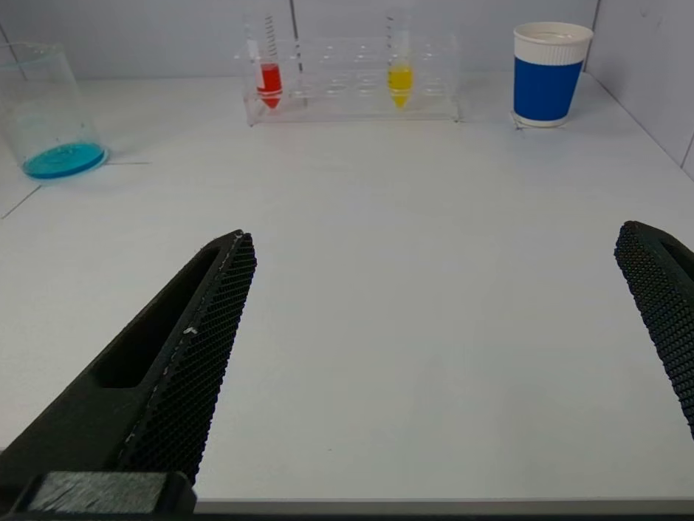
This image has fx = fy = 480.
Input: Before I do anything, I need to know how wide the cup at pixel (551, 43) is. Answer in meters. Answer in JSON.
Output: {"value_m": 0.063}
